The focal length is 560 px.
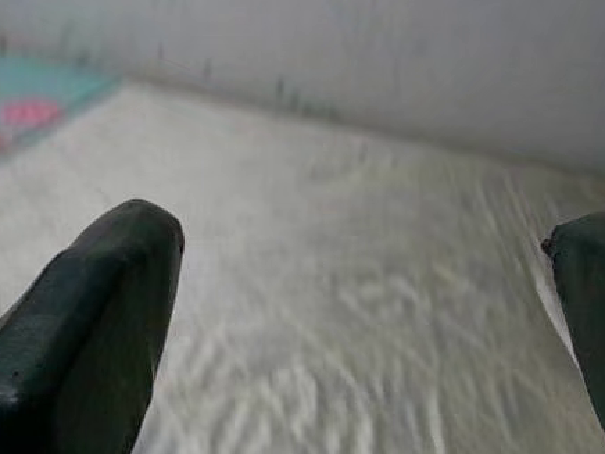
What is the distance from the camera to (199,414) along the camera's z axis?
0.58 meters

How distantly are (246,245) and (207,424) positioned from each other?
1.112 feet

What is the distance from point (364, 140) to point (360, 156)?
0.10 meters

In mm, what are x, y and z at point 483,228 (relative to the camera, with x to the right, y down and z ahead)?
(333, 2, 1025)

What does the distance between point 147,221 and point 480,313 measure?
775mm

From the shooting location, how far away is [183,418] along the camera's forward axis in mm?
575

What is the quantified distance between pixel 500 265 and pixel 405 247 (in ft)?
0.52

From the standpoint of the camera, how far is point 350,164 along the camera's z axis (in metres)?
1.20

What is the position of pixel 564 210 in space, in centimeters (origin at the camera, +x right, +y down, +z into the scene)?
(53.8, -3.4, 113.8)

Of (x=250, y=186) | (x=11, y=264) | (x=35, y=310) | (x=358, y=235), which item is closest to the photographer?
(x=35, y=310)

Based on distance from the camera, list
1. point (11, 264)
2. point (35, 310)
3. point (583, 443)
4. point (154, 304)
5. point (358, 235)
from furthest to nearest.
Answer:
point (358, 235) → point (11, 264) → point (583, 443) → point (154, 304) → point (35, 310)

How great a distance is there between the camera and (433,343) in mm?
731

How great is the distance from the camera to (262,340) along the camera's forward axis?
0.69 metres

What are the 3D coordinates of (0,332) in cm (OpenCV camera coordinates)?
(-3.3, 1.2, 6.4)

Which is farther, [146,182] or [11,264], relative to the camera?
[146,182]

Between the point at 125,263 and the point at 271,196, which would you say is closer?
the point at 125,263

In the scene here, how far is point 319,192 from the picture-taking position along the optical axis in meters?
1.06

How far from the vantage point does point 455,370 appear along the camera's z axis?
693 mm

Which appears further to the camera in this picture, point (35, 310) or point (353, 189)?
point (353, 189)

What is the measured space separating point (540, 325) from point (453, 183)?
444 mm

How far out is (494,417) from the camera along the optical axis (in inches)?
25.01

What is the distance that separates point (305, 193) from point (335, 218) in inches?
3.69

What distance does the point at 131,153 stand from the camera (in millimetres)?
1093
